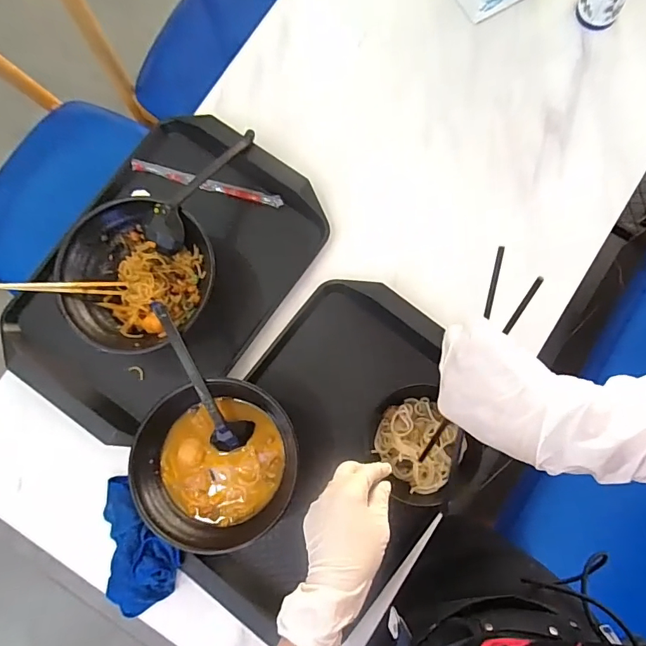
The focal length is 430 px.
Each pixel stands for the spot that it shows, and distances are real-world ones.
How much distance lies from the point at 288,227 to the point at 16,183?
2.505 feet

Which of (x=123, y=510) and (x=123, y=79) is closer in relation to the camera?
(x=123, y=510)

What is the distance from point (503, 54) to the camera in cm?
62.7

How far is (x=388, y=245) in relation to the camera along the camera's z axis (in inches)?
23.11

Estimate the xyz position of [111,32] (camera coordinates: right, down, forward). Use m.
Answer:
(-0.717, -1.008, 1.714)

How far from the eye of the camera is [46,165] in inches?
41.96

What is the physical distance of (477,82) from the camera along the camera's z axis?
0.62 m

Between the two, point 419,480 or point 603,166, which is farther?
point 603,166

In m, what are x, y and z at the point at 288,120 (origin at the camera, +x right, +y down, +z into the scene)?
(-0.040, -0.277, 0.631)

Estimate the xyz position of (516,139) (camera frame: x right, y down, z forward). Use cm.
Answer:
(27.7, -25.6, 59.4)

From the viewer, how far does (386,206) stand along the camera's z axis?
1.949 feet

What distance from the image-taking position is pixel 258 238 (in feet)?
2.04

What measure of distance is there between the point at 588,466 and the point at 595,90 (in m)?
0.61

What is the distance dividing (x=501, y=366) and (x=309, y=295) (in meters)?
0.35

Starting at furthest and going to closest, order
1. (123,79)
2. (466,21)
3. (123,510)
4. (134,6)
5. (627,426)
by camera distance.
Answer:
1. (134,6)
2. (123,79)
3. (466,21)
4. (123,510)
5. (627,426)

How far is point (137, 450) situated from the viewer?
1.683 ft

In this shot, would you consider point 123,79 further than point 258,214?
Yes

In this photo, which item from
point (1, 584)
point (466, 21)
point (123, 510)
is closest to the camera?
point (123, 510)

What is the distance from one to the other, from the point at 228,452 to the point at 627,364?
2.709ft

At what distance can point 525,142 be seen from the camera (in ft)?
1.95

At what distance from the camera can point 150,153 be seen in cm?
66.4

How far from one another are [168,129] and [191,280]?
234mm

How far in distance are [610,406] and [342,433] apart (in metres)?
0.37
